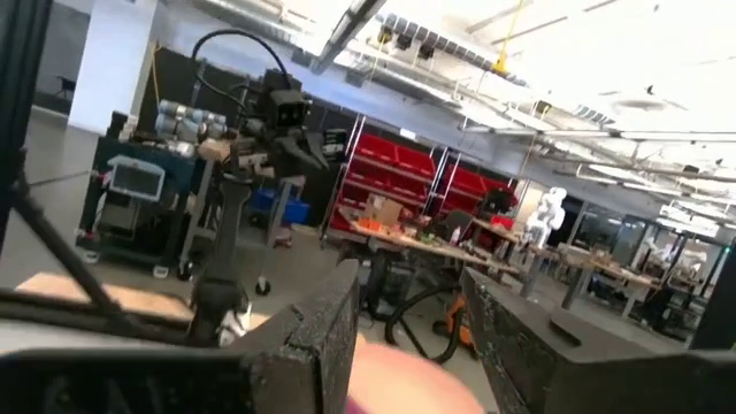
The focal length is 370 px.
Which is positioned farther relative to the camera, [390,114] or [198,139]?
[390,114]

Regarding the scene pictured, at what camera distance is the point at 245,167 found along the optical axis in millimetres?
514

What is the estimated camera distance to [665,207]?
4.952 meters

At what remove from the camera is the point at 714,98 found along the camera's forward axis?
11.538 feet

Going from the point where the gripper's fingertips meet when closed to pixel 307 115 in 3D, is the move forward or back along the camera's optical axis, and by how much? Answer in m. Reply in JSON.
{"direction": "forward", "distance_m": 0.484}

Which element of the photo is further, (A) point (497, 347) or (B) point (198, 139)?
(B) point (198, 139)

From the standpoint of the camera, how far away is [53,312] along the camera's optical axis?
0.645 m

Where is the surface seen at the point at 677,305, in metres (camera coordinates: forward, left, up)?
(4.862, -4.070, -1.270)

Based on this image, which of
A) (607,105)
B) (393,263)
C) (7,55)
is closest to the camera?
(7,55)

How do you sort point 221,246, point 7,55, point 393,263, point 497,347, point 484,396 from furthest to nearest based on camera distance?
point 393,263, point 484,396, point 221,246, point 7,55, point 497,347

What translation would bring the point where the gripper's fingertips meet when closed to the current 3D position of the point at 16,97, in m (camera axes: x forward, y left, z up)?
(0.440, 0.535, 0.185)

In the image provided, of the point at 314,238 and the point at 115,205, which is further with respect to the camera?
the point at 314,238

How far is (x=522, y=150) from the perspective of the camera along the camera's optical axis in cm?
503.0

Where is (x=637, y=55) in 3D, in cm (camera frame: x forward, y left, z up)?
(326.5, -237.6, 136.0)

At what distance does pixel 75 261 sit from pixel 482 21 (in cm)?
390.0

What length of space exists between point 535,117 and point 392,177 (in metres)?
2.077

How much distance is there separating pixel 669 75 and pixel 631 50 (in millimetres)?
516

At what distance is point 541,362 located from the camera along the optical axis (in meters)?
0.062

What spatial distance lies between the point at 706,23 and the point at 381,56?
3024 mm

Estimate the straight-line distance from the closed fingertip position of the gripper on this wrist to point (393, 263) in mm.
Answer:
3012

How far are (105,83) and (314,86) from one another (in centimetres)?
257.6

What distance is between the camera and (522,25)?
345.9 cm

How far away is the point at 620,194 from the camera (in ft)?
16.488

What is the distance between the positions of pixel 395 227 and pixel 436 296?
93.1 cm

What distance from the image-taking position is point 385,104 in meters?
4.883

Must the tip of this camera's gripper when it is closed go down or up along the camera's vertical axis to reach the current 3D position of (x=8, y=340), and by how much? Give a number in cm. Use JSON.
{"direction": "down", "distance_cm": 18.5}

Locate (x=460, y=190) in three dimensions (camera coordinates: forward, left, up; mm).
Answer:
(4612, -1126, 233)
